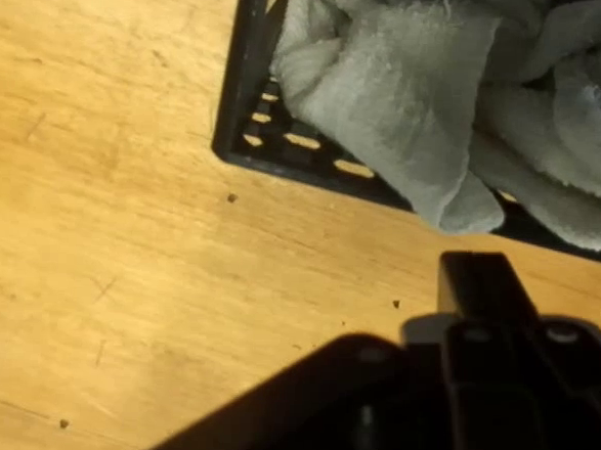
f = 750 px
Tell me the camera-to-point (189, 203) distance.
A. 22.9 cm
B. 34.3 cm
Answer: B.
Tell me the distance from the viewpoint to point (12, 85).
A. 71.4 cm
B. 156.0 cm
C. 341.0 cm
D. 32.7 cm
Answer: D.
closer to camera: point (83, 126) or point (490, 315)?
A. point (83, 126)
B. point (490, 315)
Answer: B.
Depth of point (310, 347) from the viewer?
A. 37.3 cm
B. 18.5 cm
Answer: A.
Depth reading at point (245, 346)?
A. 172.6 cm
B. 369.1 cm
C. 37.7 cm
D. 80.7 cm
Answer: C.
